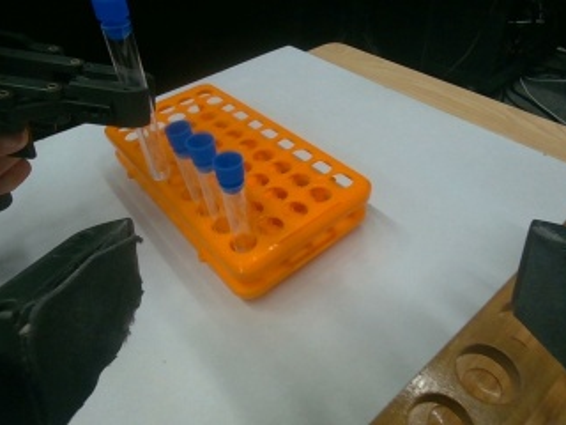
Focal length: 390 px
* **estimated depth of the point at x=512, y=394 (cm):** 14
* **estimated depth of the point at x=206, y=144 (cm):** 22
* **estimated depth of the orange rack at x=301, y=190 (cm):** 28
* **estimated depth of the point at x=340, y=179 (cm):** 35
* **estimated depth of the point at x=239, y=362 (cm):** 24
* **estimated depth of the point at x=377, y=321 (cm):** 26
